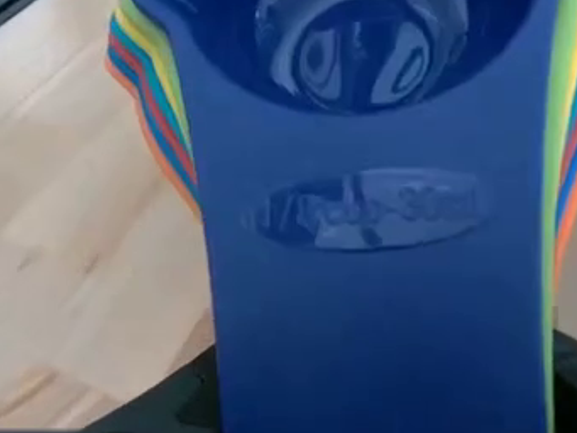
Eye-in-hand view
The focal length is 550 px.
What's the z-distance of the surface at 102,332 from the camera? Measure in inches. Its depth is about 7.6 inches.
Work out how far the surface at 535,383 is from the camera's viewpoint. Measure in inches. 2.6 inches, roughly.
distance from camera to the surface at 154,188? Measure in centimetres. I'd estimate 23.1 centimetres.
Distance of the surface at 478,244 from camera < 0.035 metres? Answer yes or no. No.
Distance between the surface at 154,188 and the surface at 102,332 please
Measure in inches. It's about 2.5 inches.
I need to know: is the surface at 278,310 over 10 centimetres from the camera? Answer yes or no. No.
